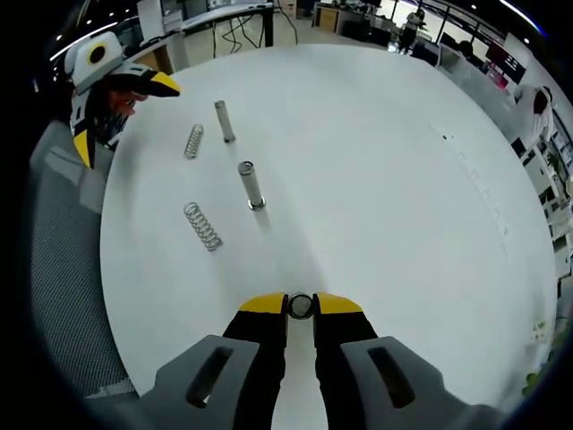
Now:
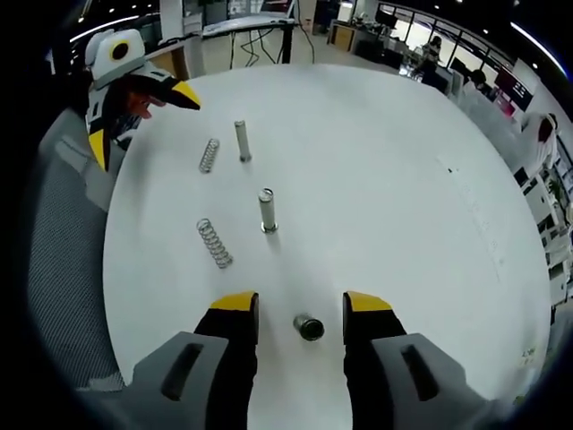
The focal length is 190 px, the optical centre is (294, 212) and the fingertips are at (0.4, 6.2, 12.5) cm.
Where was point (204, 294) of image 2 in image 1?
[197, 282]
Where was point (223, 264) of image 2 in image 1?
[212, 246]
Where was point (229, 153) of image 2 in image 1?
[214, 137]
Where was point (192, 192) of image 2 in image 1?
[180, 180]
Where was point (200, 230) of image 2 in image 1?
[187, 215]
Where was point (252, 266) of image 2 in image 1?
[242, 246]
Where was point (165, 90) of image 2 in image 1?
[144, 82]
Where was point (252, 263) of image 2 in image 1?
[241, 243]
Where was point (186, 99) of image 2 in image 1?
[165, 88]
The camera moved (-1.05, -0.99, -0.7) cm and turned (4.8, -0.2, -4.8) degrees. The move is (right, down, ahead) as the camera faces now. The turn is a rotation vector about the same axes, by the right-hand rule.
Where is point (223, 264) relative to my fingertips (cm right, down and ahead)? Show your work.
Match in image 1: (212, 246)
Lens distortion: too large to triangulate
Depth by eye ≈ 16.7 cm
Right of the camera ≈ -6.7 cm
Down from the camera ≈ 4.9 cm
Offset = (right, down, depth) - fingertips = (-6.7, 4.9, 16.7) - (0.4, 6.2, 12.5) = (-7.1, -1.3, 4.2) cm
Between the fingers? no
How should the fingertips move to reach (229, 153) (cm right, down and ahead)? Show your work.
Match in image 1: (214, 137)
Lens distortion: too large to triangulate
Depth by eye ≈ 24.0 cm
Right of the camera ≈ -8.8 cm
Down from the camera ≈ -8.0 cm
Offset = (right, down, depth) - fingertips = (-8.8, -8.0, 24.0) - (0.4, 6.2, 12.5) = (-9.2, -14.2, 11.5) cm
Between the fingers? no
